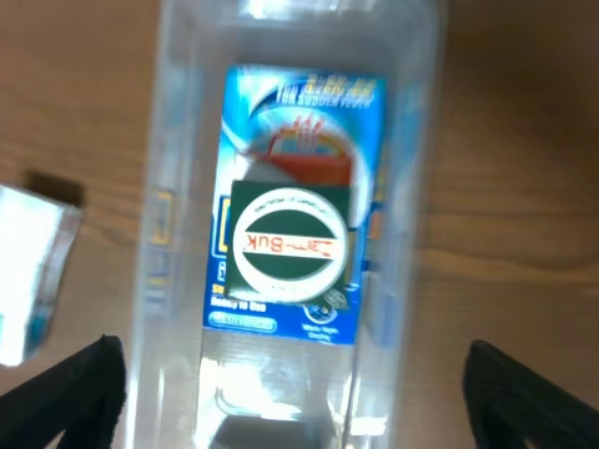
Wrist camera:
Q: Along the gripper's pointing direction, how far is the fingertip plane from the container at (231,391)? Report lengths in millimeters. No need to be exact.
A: 152
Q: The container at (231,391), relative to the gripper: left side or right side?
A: left
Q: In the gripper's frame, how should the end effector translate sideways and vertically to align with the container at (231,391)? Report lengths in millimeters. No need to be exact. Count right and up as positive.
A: -48, -171
